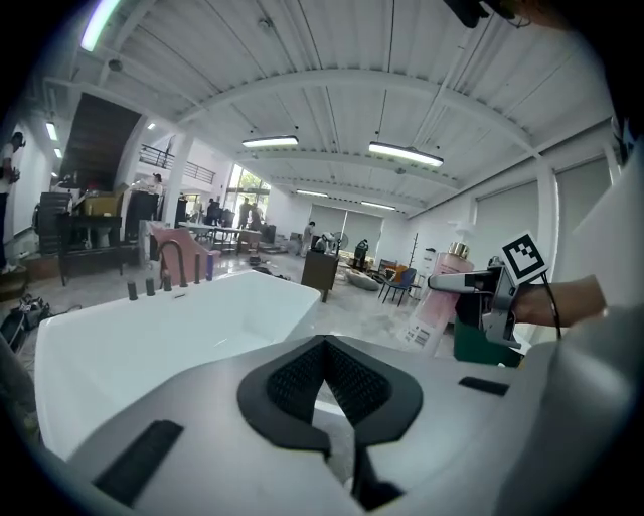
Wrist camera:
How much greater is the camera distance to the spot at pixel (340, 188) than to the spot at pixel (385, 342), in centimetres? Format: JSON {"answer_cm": 316}
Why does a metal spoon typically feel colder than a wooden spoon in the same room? Metal conducts heat away from the hand more quickly than wood does.
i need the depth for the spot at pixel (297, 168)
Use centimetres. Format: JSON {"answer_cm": 423}
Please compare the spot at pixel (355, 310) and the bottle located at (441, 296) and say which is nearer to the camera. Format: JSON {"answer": "bottle located at (441, 296)"}
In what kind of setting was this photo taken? The photo was taken indoors in a large, open room that resembles a workshop or laboratory.
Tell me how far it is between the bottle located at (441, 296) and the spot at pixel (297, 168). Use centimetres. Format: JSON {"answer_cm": 502}
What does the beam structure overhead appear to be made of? White-painted metal
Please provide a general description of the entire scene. The photo shows a spacious interior with a white bathtub on the left and a dark gripper in the foreground. On the right, an arm extends into view beside a gripping device with a black-and-white square marker, which is next to a pink bottle. Several people, tables and chairs can be seen in the background beneath a white ceiling with bright light fixtures.
